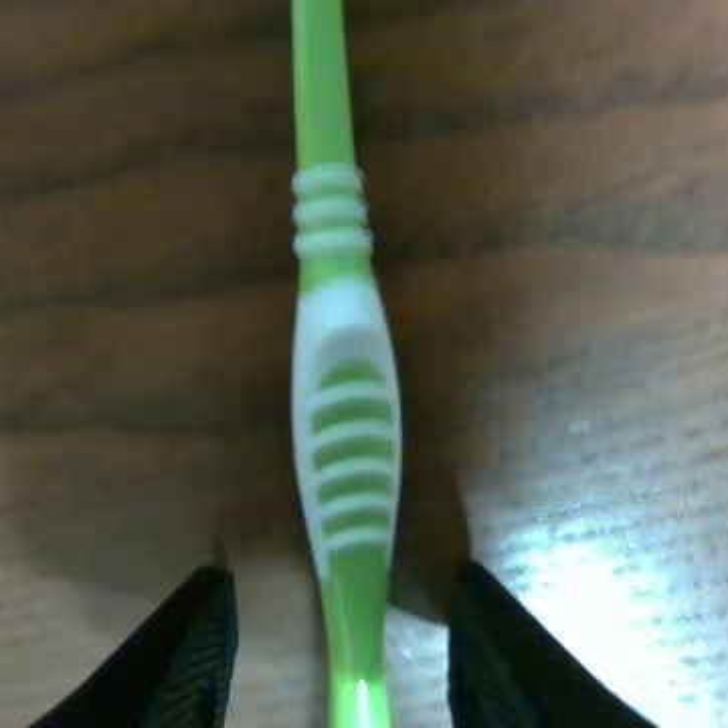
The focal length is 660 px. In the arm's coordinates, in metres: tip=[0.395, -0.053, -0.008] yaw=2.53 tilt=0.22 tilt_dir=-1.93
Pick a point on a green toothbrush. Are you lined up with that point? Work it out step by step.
Green toothbrush: at (346, 415)
Spot straight below the gripper: (319, 598)
Gap right in the image: about 0.003 m
Gap up in the image: about 0.032 m
Image right, in the arm's axes = (cos(yaw), sin(yaw)) = (cos(2.53), sin(2.53)) = (-0.819, 0.574)
Image up, in the arm's axes = (-sin(yaw), cos(yaw)) = (-0.574, -0.819)
Move = gap right * image right + gap up * image up = 0.003 * (-0.819, 0.574) + 0.032 * (-0.574, -0.819) = (-0.021, -0.024) m
Target = tip + move = (0.395, -0.053) + (-0.021, -0.024) = (0.374, -0.077) m
Length of the move = sqrt((-0.021)^2 + (-0.024)^2) = 0.032 m
Lined up (within 0.02 m)? 0.032 >= 0.02, so no
